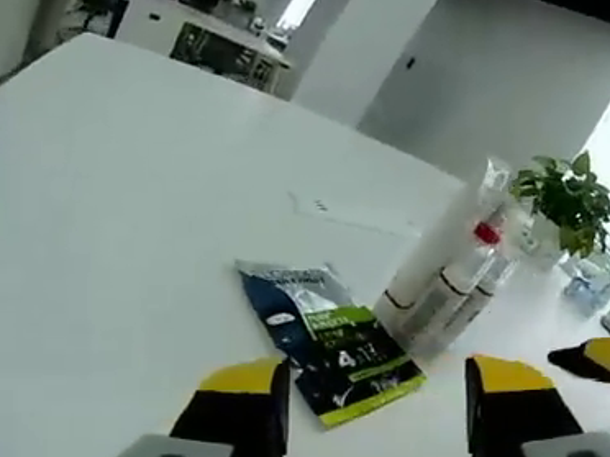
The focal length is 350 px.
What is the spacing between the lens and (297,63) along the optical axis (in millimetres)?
2569

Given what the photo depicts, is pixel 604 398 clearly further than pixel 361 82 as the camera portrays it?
No

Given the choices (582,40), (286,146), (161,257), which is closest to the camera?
(161,257)

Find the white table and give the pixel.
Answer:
(63, 230)

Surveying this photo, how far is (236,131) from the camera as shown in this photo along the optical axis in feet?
1.84

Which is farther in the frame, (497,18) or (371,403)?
(497,18)

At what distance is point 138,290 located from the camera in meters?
0.22

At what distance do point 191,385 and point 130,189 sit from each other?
0.20 meters

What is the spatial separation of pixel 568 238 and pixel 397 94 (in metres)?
2.93

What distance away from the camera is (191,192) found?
1.161 feet

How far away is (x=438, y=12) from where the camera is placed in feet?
9.89

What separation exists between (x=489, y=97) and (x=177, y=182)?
292.7 cm

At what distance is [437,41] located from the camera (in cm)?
299.6

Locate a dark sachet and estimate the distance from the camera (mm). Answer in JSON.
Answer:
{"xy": [330, 339], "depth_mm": 268}

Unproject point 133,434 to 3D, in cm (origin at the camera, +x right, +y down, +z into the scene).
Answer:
(-9.5, 10.7, 14.1)

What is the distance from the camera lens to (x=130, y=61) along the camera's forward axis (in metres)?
0.60

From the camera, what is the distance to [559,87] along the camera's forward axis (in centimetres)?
198.4

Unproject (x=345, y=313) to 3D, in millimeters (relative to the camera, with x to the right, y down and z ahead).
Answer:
(34, 77, 303)

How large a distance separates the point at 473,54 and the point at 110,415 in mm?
3447
